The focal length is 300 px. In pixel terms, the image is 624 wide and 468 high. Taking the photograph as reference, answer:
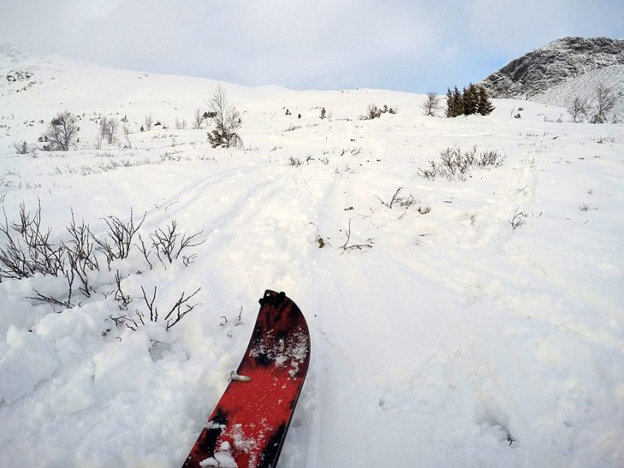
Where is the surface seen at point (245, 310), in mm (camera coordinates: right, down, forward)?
(-564, 647, 2546)

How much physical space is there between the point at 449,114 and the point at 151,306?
16.9 meters

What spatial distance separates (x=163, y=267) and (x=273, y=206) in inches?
79.8

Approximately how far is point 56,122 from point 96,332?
822 inches

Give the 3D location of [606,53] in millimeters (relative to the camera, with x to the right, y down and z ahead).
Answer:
(25628, -15755, 25616)

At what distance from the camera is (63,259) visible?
2.68 metres

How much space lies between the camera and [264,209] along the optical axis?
4.57 m

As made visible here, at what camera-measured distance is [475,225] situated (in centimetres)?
368

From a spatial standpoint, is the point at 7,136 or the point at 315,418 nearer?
the point at 315,418

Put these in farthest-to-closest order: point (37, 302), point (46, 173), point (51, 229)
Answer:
1. point (46, 173)
2. point (51, 229)
3. point (37, 302)

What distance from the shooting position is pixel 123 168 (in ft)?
22.7

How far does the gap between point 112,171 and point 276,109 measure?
2009 cm

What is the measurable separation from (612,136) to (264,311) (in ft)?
33.1

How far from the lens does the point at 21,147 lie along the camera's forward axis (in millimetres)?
13077

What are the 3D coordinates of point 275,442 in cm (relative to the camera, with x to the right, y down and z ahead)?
(-19, 109, 157)

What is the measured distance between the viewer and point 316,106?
79.2 feet

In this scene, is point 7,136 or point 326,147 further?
point 7,136

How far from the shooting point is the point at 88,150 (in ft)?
40.4

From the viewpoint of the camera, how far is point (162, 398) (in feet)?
5.74

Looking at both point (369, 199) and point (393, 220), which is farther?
point (369, 199)

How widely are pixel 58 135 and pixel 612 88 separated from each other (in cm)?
3228

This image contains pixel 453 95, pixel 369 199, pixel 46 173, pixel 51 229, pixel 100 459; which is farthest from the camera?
pixel 453 95

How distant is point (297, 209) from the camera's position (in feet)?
14.8
